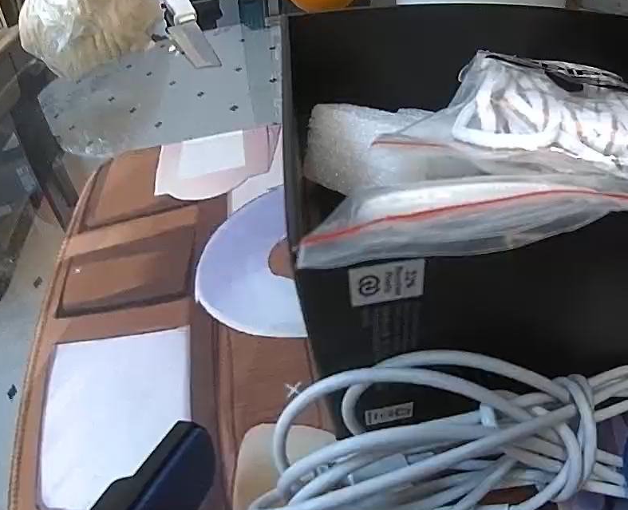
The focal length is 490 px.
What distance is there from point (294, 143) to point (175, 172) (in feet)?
0.462

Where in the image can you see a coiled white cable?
(471, 453)

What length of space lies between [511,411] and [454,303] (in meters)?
0.028

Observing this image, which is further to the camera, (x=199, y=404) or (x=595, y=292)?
(x=199, y=404)

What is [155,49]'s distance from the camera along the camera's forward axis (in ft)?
1.167

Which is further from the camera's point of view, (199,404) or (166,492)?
(199,404)

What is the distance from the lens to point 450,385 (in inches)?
3.61

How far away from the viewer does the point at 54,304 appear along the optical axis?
176 millimetres

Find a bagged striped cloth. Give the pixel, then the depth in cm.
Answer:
[552, 126], 9.3 cm

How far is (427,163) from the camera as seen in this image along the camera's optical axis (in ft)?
0.303

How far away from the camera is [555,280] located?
0.085 m

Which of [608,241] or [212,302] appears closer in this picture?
[608,241]

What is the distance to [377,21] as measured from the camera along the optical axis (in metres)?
0.155

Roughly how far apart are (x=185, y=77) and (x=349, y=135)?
0.736ft

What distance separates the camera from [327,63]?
0.537ft

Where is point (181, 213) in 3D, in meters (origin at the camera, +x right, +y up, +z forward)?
(-0.057, 0.018, 0.203)

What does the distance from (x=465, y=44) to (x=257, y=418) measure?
145 mm

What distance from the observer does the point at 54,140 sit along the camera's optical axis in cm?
27.9

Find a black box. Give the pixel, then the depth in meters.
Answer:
(583, 294), 0.089 meters

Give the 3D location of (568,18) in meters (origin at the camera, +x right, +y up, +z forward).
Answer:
(0.092, 0.094, 0.154)
